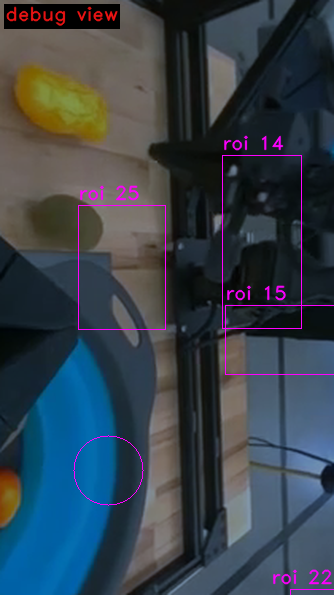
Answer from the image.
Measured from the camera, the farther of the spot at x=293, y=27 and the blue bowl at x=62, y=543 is the spot at x=293, y=27.
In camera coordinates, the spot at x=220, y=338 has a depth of 72 cm.
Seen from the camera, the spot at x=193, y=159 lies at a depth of 43 cm.
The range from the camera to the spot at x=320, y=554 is 327 cm.
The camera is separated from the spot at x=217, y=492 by 74 cm.
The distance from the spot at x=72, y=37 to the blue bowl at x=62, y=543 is 50 cm.
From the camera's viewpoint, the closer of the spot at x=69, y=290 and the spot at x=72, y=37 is the spot at x=69, y=290.
